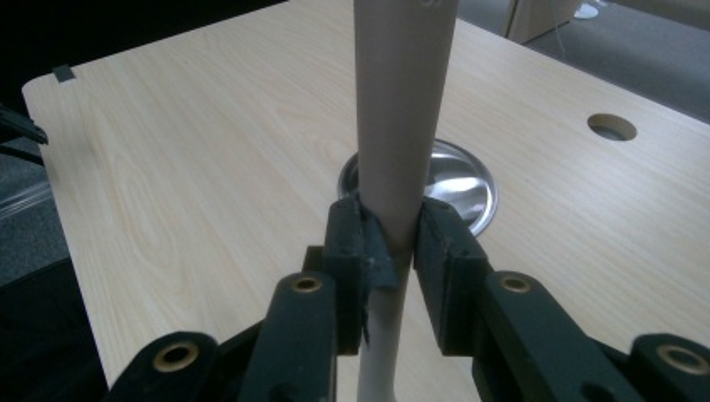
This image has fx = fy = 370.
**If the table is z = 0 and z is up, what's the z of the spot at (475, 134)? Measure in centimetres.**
Its height is 0.0 cm.

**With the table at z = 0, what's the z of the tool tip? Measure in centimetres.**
The tips are 17.0 cm up.

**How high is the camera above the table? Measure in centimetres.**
It's 26.0 cm up.

